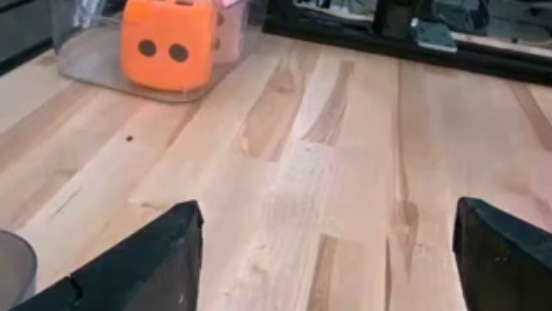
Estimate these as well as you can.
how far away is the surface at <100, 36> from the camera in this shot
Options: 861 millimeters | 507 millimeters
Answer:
507 millimeters
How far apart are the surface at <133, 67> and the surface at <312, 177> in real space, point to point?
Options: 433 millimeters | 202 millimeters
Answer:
202 millimeters
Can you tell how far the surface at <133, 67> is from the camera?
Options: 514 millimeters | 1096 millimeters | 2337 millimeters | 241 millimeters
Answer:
514 millimeters
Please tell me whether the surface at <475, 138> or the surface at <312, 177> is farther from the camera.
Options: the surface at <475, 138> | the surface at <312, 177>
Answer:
the surface at <475, 138>
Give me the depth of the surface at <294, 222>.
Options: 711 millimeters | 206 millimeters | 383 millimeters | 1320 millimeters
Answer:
383 millimeters
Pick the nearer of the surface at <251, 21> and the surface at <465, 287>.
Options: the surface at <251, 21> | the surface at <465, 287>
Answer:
the surface at <465, 287>
